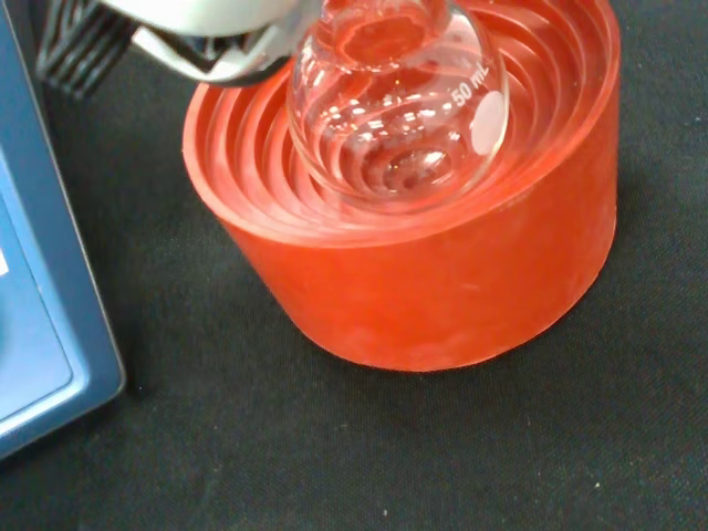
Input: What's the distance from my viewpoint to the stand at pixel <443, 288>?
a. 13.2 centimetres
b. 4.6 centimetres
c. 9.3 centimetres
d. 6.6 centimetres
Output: a. 13.2 centimetres
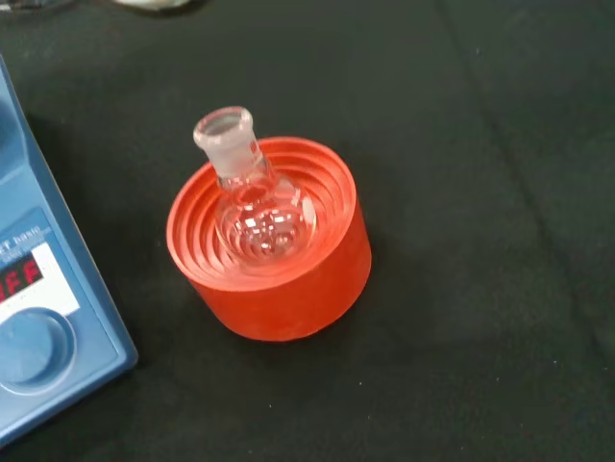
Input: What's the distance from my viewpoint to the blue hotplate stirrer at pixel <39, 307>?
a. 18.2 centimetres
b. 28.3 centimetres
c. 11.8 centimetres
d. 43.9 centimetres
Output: b. 28.3 centimetres
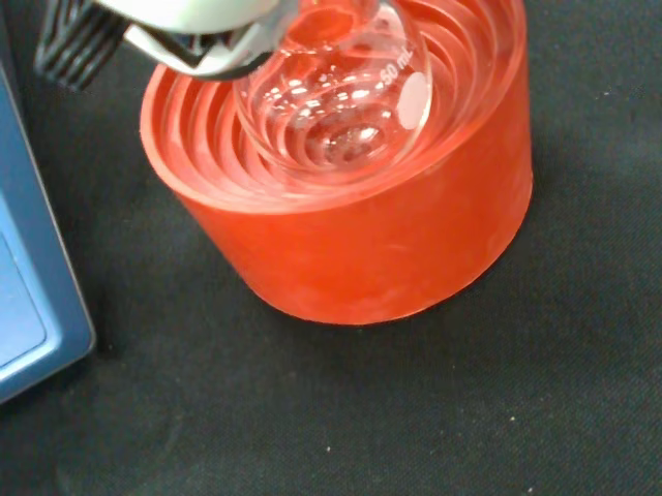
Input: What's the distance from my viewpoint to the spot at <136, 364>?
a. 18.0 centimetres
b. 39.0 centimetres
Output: a. 18.0 centimetres
